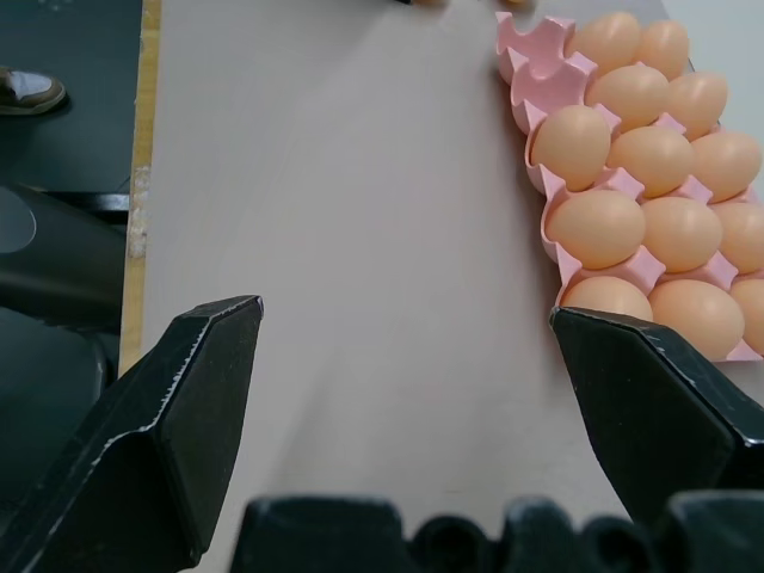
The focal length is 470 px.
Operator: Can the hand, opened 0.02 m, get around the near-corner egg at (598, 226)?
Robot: No
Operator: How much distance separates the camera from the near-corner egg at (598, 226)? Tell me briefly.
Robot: The near-corner egg at (598, 226) appears at a camera distance of 222 mm.
